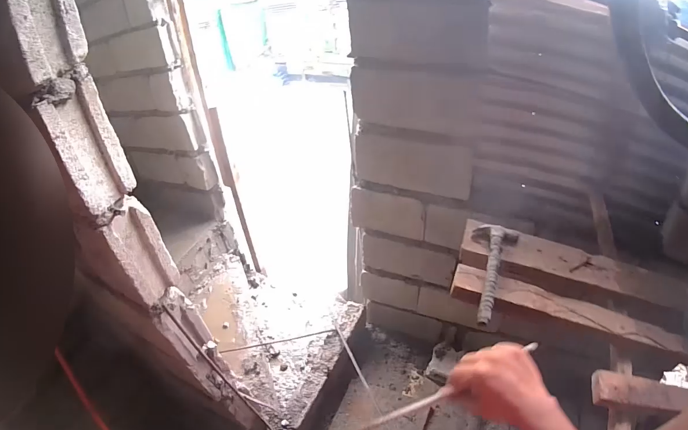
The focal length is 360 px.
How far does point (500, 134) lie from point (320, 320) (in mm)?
1254

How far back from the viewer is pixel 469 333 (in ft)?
5.192

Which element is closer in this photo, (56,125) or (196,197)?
(56,125)

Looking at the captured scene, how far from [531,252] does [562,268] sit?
0.302ft

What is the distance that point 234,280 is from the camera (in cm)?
173.6

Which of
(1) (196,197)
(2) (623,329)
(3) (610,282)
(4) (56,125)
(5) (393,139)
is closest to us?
(4) (56,125)

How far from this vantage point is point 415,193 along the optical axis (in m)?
1.184

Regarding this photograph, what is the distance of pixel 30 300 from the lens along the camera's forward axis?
2.397 ft

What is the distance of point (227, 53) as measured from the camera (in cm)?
592.4

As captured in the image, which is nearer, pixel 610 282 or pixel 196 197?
pixel 610 282

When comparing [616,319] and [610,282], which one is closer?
[616,319]

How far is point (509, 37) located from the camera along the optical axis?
0.845 meters

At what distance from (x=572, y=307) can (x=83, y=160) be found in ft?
3.159

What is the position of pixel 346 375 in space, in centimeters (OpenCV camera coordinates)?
(2.1, 68.4, 142.1)

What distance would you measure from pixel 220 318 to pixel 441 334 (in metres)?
1.055

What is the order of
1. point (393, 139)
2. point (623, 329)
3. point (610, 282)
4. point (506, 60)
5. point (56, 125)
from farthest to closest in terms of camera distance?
point (393, 139) > point (506, 60) > point (610, 282) > point (623, 329) > point (56, 125)

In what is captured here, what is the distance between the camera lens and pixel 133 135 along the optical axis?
61.17 inches

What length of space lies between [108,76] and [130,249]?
4.353 ft

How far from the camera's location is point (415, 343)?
1680 mm

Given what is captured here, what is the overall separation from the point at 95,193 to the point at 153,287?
8.74 inches

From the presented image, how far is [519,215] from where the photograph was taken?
3.664 feet

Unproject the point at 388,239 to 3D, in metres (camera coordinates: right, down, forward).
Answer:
(0.171, 0.092, 1.373)

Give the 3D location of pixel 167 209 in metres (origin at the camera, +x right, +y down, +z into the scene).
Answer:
(-0.978, -0.047, 1.821)
